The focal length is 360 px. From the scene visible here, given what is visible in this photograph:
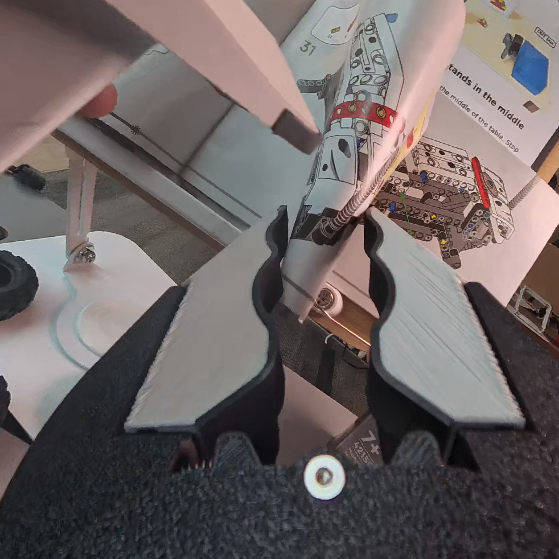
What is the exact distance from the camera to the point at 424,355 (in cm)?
7.3

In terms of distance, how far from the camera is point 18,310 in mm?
269

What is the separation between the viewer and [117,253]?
0.371 m

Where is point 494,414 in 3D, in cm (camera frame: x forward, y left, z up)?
(6.2, -3.9, -2.4)

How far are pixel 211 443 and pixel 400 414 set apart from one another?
0.036m

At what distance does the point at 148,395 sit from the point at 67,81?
0.184 feet

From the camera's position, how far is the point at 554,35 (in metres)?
0.186

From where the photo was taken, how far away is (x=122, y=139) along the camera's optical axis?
0.589 ft

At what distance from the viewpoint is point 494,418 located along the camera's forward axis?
0.201 feet

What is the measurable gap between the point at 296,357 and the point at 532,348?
148.0cm

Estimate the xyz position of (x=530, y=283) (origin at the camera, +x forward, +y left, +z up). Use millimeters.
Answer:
(1492, -1142, -13)

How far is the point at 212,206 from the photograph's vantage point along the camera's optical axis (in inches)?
7.39

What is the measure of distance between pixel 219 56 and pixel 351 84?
0.075 meters

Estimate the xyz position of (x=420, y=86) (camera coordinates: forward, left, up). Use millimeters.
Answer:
(117, -51, 70)

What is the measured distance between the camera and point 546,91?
18.7 centimetres

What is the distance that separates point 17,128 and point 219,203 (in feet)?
0.410

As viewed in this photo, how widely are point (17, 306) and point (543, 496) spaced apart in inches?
11.81

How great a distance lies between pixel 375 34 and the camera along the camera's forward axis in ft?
0.384
